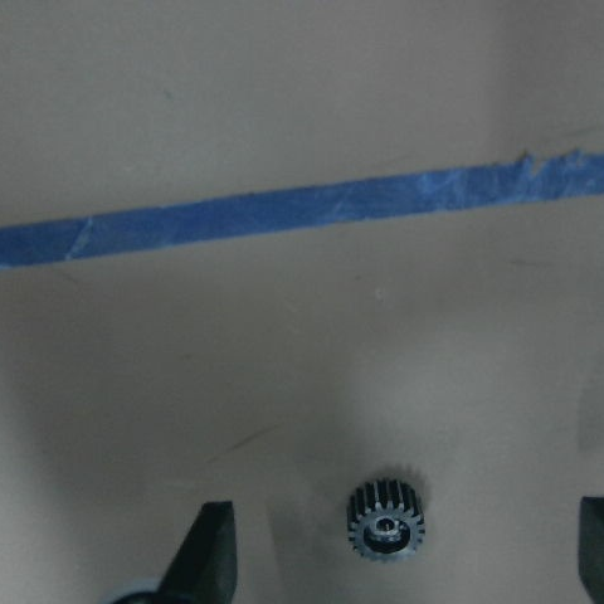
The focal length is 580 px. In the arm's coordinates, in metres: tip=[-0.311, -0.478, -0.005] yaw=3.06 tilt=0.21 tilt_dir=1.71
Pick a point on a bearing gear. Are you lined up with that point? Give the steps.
Bearing gear: pixel (384, 512)
Where the gripper would land: (402, 506)
Error right in the picture ≈ -0.005 m
Error up in the picture ≈ -0.001 m
Picture right, in the arm's axes = (cos(yaw), sin(yaw)) = (cos(3.06), sin(3.06)) = (-0.997, 0.082)
Picture up, in the arm's axes = (-sin(yaw), cos(yaw)) = (-0.082, -0.997)
Move = error right × picture right + error up × picture up = -0.005 × (-0.997, 0.082) + (-0.001) × (-0.082, -0.997) = (0.005, 0.001) m
Target = tip + move = (-0.311, -0.478) + (0.005, 0.001) = (-0.306, -0.477) m
Length of the move = √(0.005² + 0.001²) = 0.005 m
Lined up (within 0.02 m)? 0.005 < 0.02, so yes
